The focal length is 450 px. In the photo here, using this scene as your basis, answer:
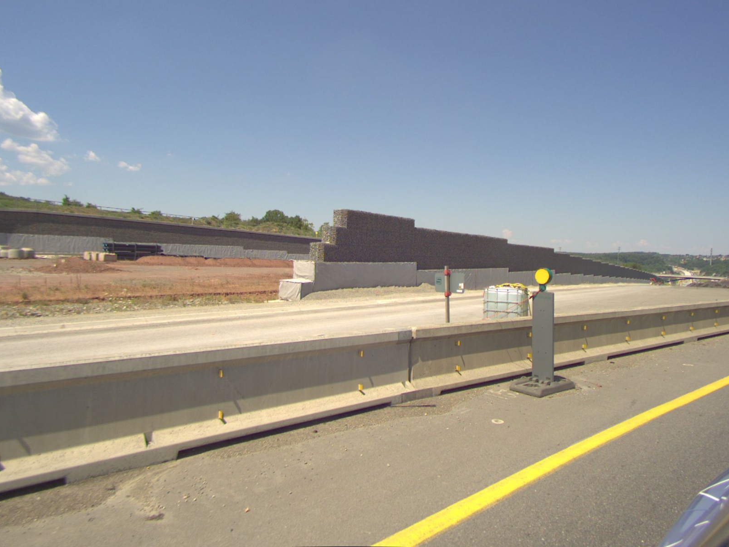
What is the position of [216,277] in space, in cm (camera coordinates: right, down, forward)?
(-1207, 32, 3648)

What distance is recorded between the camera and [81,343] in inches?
336

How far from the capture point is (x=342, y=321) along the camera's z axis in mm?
13107

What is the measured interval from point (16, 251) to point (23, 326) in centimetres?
4091

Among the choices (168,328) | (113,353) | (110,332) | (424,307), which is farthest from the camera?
(424,307)

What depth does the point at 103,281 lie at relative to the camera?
89.1 ft

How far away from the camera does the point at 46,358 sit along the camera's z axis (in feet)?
23.6

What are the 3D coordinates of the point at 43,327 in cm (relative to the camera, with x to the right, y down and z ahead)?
(-750, 120, 1033)

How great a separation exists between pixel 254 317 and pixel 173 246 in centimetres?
5389

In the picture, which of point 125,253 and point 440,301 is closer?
point 440,301

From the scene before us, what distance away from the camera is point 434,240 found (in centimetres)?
3531

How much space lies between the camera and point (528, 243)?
5464cm

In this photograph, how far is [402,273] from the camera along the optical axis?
102 feet

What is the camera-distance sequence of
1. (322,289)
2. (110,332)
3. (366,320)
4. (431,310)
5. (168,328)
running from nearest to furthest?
1. (110,332)
2. (168,328)
3. (366,320)
4. (431,310)
5. (322,289)

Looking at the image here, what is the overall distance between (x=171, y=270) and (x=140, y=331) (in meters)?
32.1

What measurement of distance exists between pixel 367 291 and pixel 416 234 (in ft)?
28.1

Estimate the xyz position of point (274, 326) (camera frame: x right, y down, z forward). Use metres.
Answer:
(-2.33, 1.31, 11.62)

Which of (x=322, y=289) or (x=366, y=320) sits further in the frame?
(x=322, y=289)

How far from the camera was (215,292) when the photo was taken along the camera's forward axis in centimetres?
2666

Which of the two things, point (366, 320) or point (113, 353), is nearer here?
point (113, 353)

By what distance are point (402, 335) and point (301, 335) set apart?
2.36 meters

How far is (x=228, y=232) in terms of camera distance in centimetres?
6972

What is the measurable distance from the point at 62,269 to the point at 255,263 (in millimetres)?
30221
